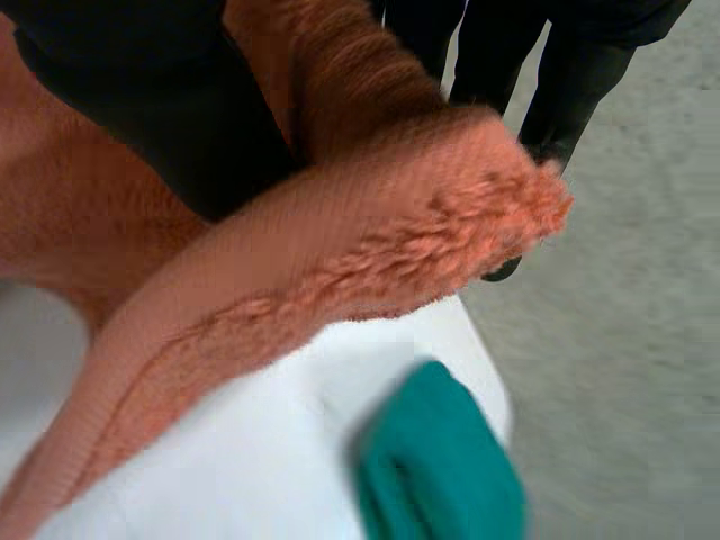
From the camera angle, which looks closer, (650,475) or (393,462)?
(393,462)

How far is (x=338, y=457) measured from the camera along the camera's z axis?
32.4 cm

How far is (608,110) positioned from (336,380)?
1.519 feet

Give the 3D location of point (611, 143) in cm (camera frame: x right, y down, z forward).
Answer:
(31.5, -15.2, 54.2)

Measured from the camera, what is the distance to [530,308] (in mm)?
641

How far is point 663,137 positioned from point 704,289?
0.195m

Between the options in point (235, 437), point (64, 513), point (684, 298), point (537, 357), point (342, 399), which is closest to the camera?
point (64, 513)

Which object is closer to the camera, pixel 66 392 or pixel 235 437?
pixel 66 392

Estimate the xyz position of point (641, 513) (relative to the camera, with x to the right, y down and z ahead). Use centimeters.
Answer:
(42.5, 36.8, 65.3)

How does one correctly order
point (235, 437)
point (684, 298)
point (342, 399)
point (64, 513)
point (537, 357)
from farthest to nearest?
point (537, 357)
point (684, 298)
point (342, 399)
point (235, 437)
point (64, 513)

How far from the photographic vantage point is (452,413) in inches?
14.96

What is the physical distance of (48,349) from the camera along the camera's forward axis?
20.2 cm

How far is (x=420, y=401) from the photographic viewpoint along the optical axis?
1.211 ft

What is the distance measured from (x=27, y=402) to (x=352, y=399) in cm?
22.9

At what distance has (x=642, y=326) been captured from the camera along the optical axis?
58.4 centimetres

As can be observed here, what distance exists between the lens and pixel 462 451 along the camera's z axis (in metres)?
0.352

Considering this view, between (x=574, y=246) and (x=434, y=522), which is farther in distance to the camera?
(x=574, y=246)

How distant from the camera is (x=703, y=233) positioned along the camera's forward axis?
52.8 cm

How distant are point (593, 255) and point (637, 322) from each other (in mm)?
106

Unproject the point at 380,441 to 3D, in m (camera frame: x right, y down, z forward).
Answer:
(0.017, 0.121, 0.305)

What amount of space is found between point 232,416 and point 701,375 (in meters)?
0.607

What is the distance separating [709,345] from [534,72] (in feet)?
1.350

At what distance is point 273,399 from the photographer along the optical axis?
0.297 m
